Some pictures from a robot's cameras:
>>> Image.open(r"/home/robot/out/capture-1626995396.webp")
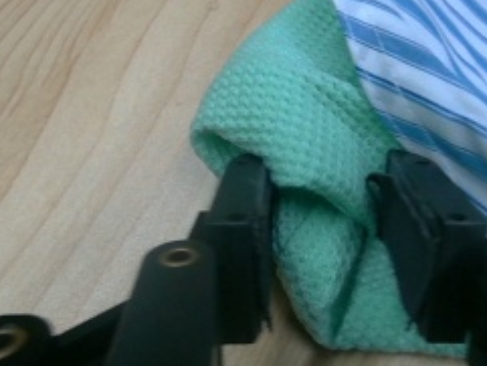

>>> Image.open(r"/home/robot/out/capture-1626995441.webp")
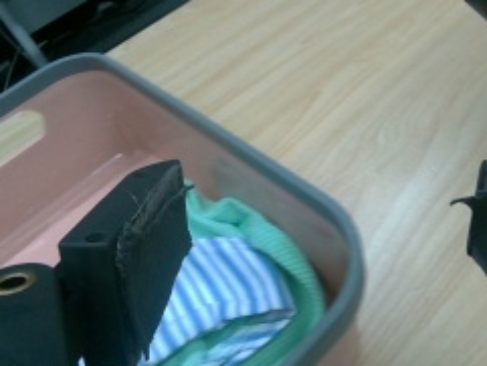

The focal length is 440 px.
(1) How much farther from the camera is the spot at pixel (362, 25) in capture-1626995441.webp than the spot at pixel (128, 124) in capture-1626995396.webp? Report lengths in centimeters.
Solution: 27.2
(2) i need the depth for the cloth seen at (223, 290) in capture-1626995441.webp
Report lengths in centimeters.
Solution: 22.4
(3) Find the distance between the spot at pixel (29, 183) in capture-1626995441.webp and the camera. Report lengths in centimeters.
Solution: 33.7
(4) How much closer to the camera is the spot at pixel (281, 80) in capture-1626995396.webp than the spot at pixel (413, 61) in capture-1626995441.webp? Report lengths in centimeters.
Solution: 25.4
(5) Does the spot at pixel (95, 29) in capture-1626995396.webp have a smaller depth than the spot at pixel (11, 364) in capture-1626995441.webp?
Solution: No
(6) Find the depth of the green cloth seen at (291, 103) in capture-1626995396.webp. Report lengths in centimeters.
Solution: 9.3
